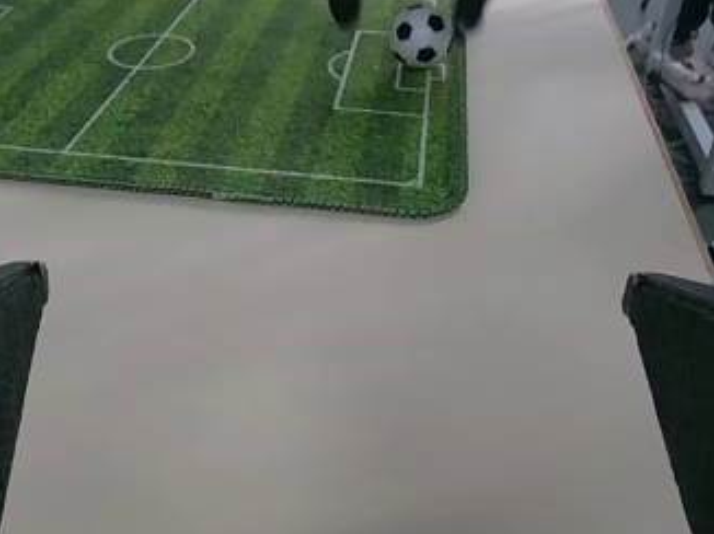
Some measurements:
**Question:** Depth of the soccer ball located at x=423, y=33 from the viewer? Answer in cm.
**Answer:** It's roughly 30.6 cm from the lens.

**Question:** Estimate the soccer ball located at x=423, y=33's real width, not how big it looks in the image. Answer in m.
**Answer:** That'd be about 0.022 m.

